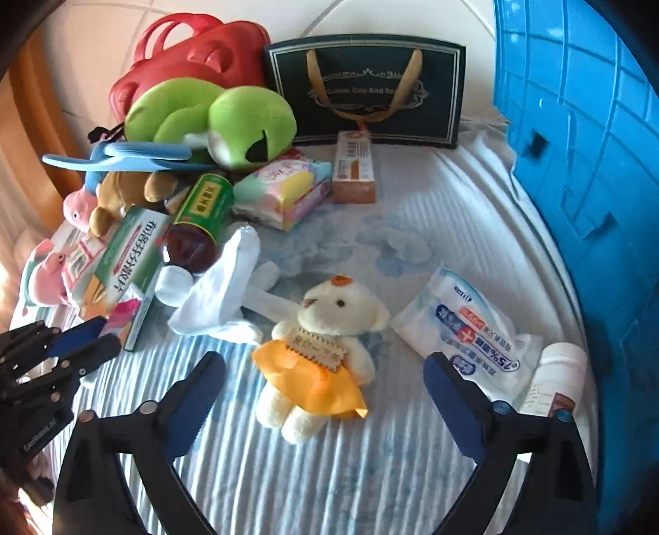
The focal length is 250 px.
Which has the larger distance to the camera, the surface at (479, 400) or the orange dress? the orange dress
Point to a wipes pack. (470, 325)
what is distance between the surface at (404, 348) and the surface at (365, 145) around 25.0 centimetres
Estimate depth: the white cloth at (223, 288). around 13.8 centimetres
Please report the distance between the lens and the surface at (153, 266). around 20.3 centimetres
